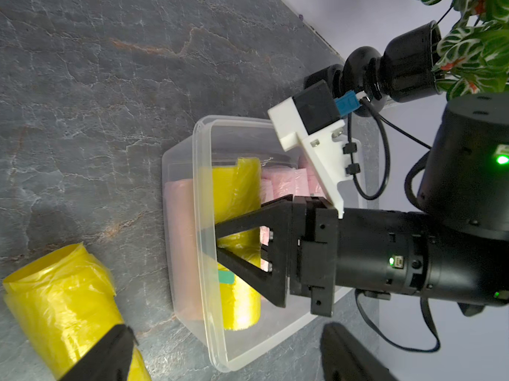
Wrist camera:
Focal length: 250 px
Query: If the photo were rotated a quarter turn clockwise, would the yellow roll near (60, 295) end up nearer the bottom or top?
Result: Top
Query: To get the black vase sharp after focusing on the yellow roll, would the focus have to move farther out?
Result: Yes
Query: Would the black vase need a longer hook than the yellow roll to pull it in to the camera?
Result: Yes
Query: Suppose the black vase stays put and the yellow roll gets nudged away from it. Seen from the camera, does the yellow roll slide left or right?
Result: Left
Query: Say the black vase is blown rightward. Does it drift toward the edge or the middle of the image?
Result: The edge
